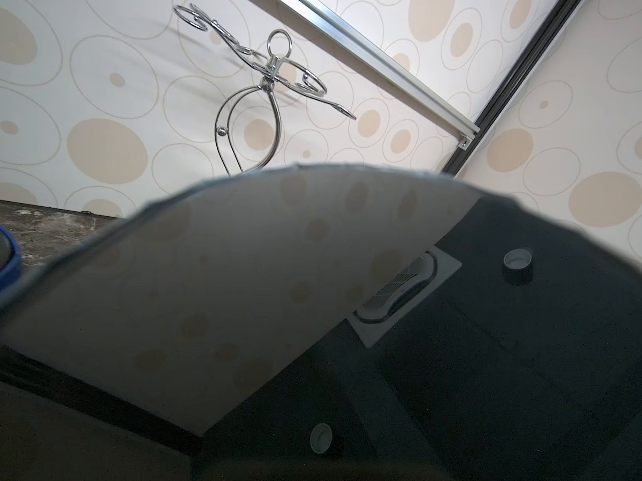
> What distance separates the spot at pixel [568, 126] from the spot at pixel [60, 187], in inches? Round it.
Approximately 39in.
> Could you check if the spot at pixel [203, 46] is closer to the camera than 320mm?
No
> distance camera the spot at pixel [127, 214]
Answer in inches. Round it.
Roughly 21in.
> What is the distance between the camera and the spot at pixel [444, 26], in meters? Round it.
The spot at pixel [444, 26] sits about 0.53m away.
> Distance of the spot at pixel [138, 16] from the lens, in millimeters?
Roughly 378mm from the viewpoint.
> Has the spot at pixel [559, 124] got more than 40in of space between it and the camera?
No
